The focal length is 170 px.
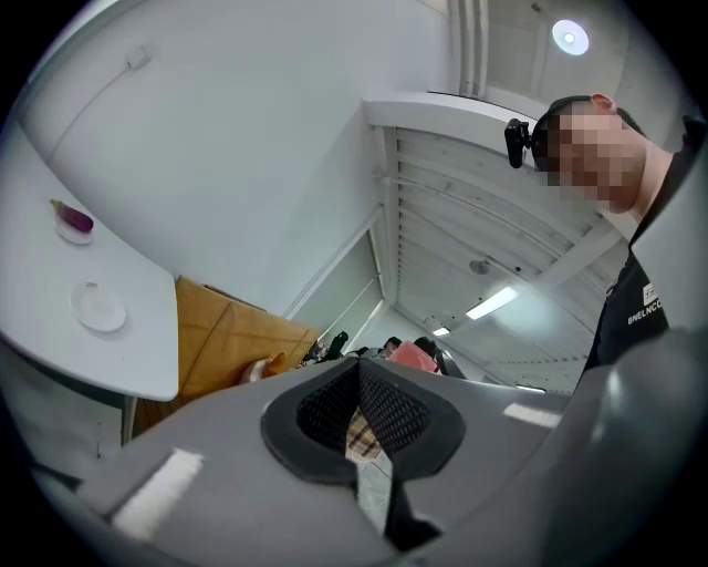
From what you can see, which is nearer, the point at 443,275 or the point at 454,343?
the point at 443,275

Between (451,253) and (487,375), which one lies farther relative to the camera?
(487,375)

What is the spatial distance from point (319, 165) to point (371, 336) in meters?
4.888

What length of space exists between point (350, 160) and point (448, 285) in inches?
100.38

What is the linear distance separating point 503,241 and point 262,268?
2.280 m

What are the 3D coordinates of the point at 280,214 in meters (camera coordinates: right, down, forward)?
(-0.504, -0.436, 1.018)

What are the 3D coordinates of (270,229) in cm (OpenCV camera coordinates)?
(-57.1, -33.3, 102.1)

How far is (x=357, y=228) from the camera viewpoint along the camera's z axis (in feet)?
6.091

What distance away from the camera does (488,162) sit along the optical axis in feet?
3.075

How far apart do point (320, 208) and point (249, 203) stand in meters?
0.572

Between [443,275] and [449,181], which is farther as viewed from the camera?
[443,275]

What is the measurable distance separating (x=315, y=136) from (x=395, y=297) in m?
4.573

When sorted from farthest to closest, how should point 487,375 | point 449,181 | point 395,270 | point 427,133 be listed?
point 487,375
point 395,270
point 449,181
point 427,133

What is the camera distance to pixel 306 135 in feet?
2.697

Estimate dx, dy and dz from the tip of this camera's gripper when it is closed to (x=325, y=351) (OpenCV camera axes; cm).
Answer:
(-64.3, 146.5, 321.2)

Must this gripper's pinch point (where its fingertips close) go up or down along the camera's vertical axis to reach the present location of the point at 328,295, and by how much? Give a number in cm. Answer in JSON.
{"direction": "down", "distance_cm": 18.7}

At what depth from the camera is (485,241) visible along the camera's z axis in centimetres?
159.0

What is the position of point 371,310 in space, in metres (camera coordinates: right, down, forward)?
(0.459, 0.946, 5.004)

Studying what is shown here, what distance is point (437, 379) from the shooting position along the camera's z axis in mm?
76

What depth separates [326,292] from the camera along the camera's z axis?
2.475 metres

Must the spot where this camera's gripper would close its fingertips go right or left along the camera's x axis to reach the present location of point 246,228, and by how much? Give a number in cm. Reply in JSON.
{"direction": "left", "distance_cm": 67.1}

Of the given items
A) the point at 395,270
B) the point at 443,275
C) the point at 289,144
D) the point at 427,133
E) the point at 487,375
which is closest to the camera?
the point at 289,144

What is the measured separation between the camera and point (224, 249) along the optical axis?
2.715 ft

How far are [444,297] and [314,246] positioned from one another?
111.19 inches

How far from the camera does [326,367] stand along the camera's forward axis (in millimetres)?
95

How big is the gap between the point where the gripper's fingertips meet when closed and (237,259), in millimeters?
1137

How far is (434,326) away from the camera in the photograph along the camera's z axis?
14.706ft
